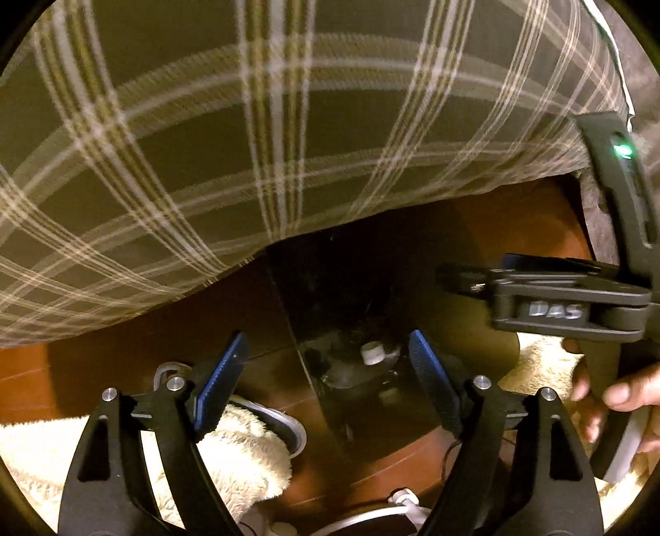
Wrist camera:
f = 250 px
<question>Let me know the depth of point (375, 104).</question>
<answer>Its depth is about 2.1 in.</answer>
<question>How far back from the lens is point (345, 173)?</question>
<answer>The depth is 3.0 in.</answer>
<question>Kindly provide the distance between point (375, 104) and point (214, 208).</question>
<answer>The distance is about 2.1 in.</answer>
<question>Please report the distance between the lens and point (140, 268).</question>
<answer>Looks like 3.1 in.</answer>
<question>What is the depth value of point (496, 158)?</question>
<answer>Maybe 4.0 in.</answer>
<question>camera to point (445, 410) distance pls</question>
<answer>2.8 in.</answer>
